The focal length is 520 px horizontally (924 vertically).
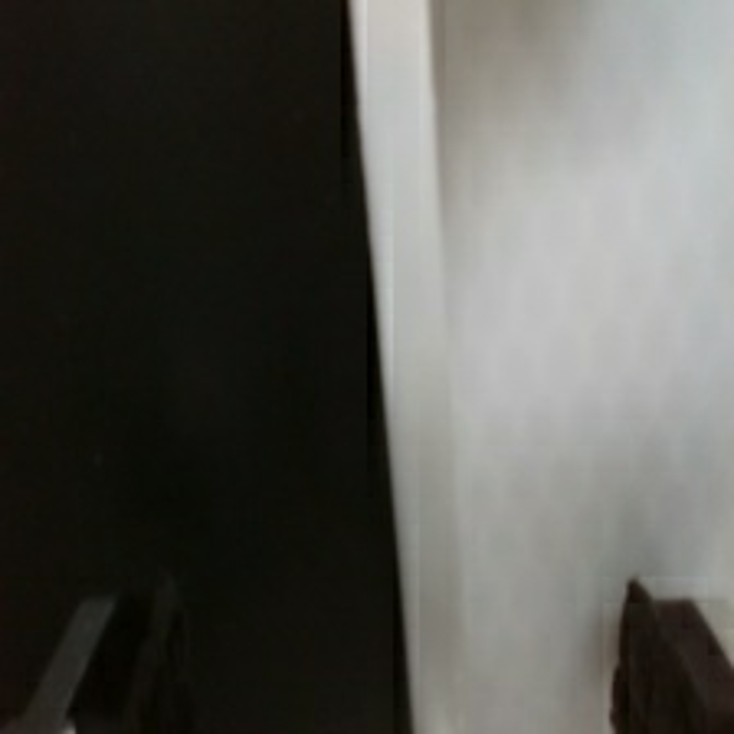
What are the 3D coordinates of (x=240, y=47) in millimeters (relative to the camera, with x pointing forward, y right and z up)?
(75, -19, 26)

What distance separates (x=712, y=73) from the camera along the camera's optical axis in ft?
0.240

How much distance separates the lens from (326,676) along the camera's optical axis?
9.6cm

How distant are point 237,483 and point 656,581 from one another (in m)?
0.073

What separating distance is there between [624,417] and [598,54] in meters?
0.032

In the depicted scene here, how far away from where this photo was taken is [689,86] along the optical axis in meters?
0.074

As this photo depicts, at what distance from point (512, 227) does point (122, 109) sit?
59mm

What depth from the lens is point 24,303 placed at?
0.083 m

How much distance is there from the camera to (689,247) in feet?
0.256

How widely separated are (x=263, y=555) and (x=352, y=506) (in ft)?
0.054

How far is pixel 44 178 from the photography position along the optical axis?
8.0cm

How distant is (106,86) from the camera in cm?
7.7

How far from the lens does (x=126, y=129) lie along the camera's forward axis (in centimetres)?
7.8

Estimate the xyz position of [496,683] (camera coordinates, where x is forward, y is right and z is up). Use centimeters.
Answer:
(9.5, 2.3, -3.3)

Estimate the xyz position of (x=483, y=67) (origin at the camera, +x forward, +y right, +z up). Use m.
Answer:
(0.074, 0.016, 0.024)

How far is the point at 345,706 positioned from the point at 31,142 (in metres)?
0.074

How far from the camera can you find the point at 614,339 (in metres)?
0.081
